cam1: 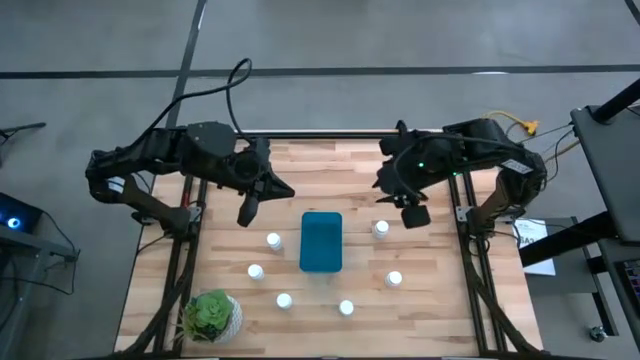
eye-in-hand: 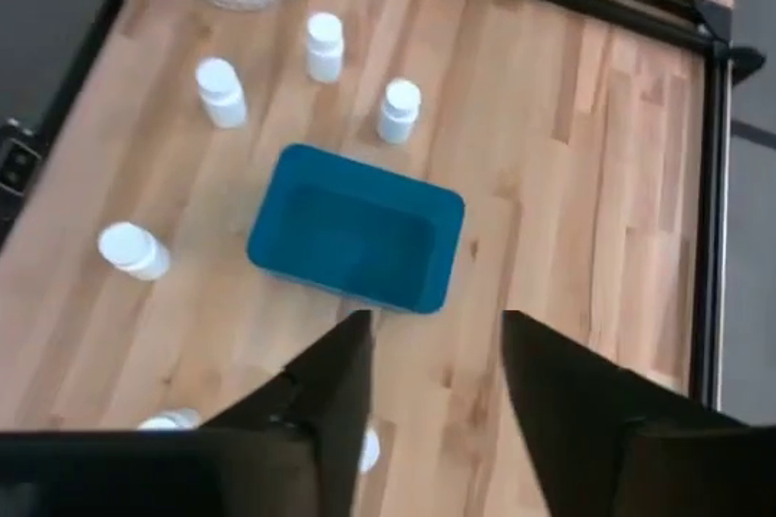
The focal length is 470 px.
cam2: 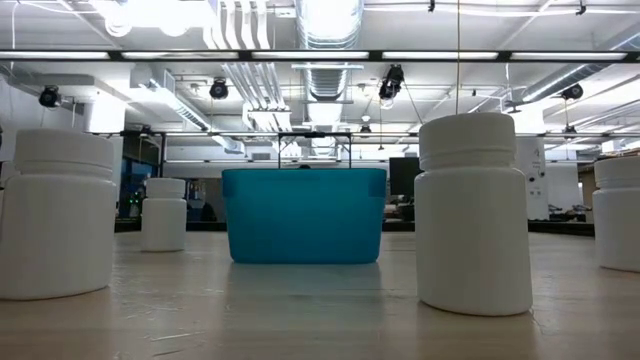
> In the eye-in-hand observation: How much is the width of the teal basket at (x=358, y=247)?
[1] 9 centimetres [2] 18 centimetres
[2]
